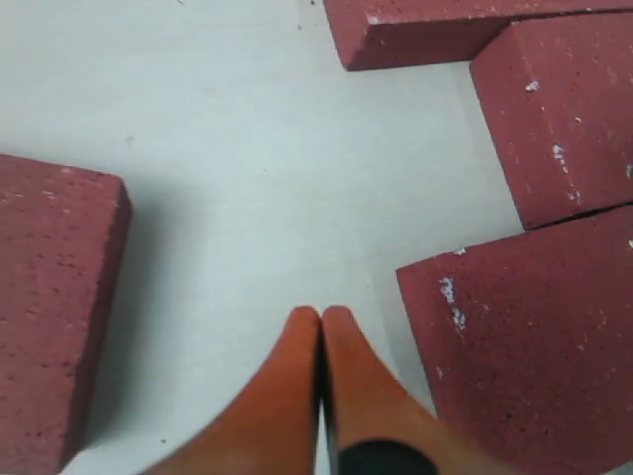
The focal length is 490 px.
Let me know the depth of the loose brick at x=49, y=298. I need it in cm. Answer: 19.4
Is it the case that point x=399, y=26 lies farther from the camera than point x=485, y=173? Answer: Nope.
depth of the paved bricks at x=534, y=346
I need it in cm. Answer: 24.2
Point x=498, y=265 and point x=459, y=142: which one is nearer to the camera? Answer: point x=498, y=265
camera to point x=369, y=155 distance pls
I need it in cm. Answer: 30.2
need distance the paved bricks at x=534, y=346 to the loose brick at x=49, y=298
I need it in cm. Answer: 22.0
